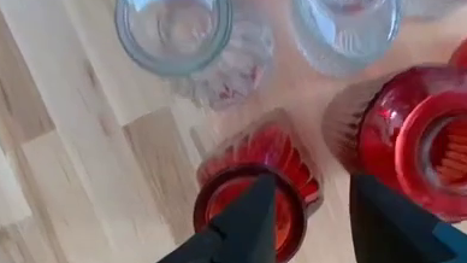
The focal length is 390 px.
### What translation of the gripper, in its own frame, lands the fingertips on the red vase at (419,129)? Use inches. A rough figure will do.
To land the fingertips on the red vase at (419,129), translate the gripper 1 in to the right, 1 in up and 0 in forward.

